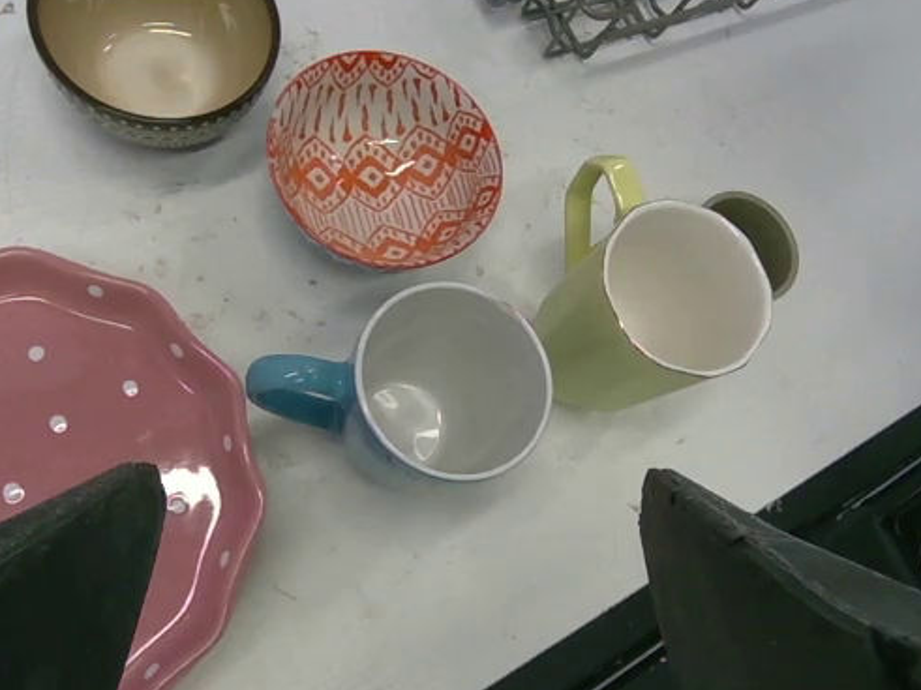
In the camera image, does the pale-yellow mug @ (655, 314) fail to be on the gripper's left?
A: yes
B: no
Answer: A: yes
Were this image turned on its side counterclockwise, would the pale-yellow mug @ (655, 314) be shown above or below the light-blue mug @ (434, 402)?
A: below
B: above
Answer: B: above
